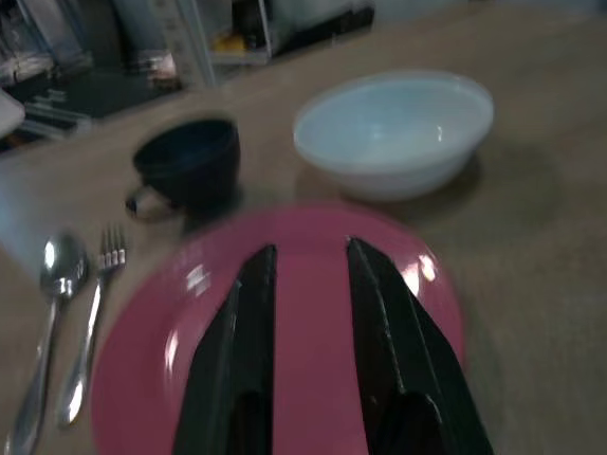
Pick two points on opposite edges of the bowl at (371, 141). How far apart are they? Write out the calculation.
Actual span: about 14.2 cm
Endpoints: (303, 157), (493, 114)
Span in pixels = sqrt((493 - 303)^2 + (157 - 114)^2) = 195 px
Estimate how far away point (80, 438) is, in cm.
23.0
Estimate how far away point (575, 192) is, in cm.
28.5
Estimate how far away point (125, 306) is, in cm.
27.5
